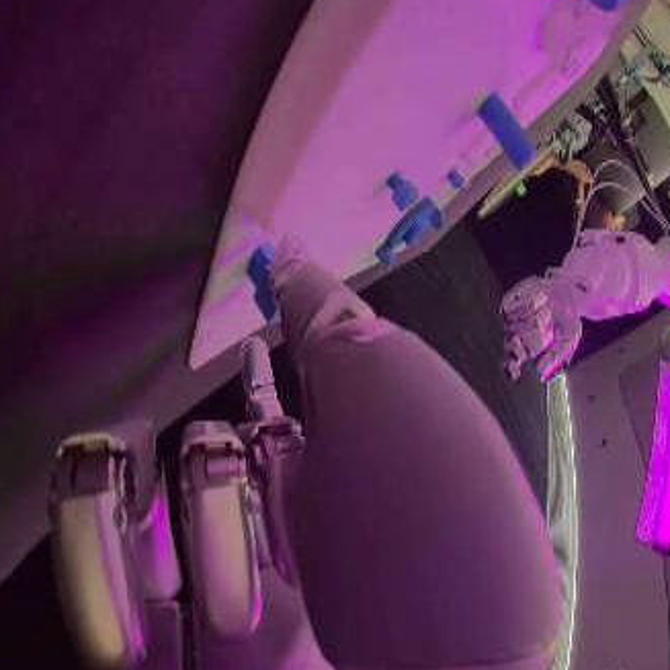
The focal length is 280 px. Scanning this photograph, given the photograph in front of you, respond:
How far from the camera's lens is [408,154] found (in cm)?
13.5

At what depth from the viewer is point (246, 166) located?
0.265ft

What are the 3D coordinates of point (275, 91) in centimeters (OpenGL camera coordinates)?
(-1.5, 5.3, -6.4)

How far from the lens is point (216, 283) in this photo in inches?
4.76

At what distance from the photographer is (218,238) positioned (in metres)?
0.10

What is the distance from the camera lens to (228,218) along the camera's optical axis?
0.09 meters

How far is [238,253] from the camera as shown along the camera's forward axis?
0.11 m

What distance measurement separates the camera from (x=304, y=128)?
7.5 centimetres

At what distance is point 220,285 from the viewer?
12.6 cm

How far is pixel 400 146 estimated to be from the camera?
121 mm
